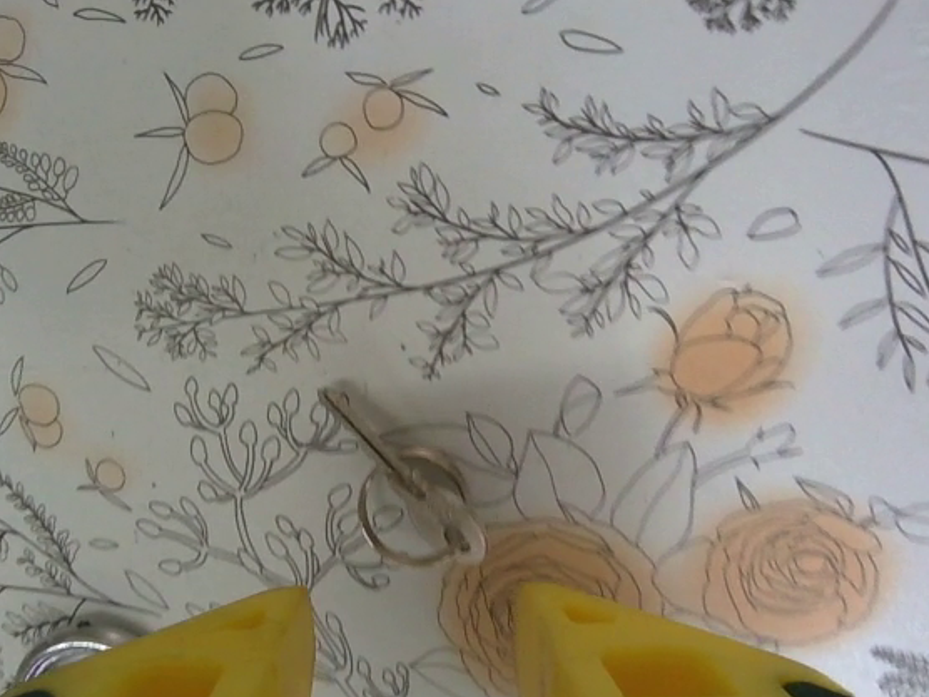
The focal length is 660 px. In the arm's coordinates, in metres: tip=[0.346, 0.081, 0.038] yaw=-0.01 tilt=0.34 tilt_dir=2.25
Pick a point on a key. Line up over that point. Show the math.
Key: at (365, 438)
Going straight down, the gripper lands at: (444, 537)
Offset right in the picture: about -0.014 m
Offset up in the picture: about 0.018 m
Picture right, in the arm's axes = (cos(yaw), sin(yaw)) = (cos(-0.01), sin(-0.01)) = (1.000, -0.010)
Picture up, in the arm's axes = (-sin(yaw), cos(yaw)) = (0.010, 1.000)
Move = offset right * picture right + offset up * picture up = -0.014 * (1.000, -0.010) + 0.018 * (0.010, 1.000) = (-0.014, 0.018) m
Target = tip + move = (0.346, 0.081) + (-0.014, 0.018) = (0.332, 0.099) m
Distance to move = sqrt((-0.014)^2 + 0.018^2) = 0.023 m
Already lined up (within 0.02 m)? 0.023 >= 0.02, so no
